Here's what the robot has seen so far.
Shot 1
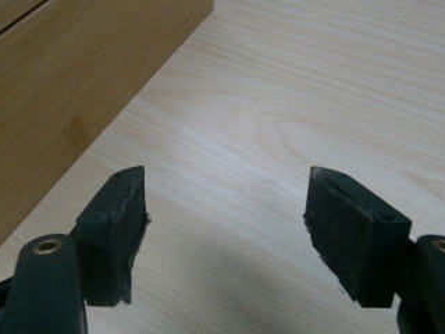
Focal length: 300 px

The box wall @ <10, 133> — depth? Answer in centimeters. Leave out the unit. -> 11.5
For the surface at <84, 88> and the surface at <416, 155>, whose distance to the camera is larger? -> surface at <416, 155>
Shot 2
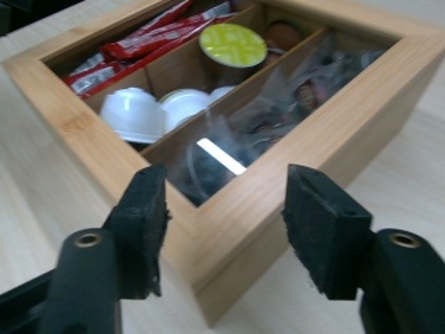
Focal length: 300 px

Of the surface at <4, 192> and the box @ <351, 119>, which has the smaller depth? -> box @ <351, 119>
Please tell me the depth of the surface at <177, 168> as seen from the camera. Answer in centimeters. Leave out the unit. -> 18.8
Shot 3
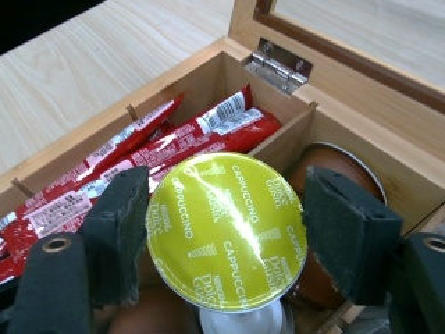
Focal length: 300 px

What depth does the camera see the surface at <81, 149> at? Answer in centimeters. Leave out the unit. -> 15.6
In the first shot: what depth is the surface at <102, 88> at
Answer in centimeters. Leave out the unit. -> 15.3
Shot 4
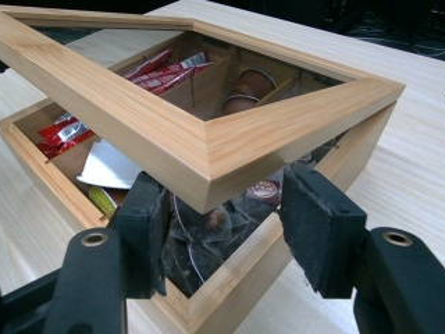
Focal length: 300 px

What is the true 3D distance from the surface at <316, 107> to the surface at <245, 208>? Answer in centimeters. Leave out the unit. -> 7.6
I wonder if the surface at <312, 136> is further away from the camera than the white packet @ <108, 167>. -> No
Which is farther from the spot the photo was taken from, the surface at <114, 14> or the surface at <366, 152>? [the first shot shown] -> surface at <366, 152>
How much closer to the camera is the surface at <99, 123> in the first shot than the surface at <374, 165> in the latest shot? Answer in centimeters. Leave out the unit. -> 13.6
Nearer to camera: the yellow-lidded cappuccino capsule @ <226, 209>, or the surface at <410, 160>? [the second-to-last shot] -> yellow-lidded cappuccino capsule @ <226, 209>
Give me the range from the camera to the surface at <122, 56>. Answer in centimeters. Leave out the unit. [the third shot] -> 31.5
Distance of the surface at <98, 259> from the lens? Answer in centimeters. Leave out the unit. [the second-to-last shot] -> 6.5
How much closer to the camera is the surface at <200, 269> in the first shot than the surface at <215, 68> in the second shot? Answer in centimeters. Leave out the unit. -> 10.7
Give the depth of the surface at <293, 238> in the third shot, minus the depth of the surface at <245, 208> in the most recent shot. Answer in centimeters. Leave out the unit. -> -10.8
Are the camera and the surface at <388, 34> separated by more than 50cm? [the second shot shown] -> No
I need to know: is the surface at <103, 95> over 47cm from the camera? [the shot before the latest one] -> No
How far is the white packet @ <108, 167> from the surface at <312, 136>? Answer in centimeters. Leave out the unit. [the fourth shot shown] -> 13.7
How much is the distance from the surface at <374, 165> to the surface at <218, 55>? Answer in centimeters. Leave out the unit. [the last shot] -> 19.1
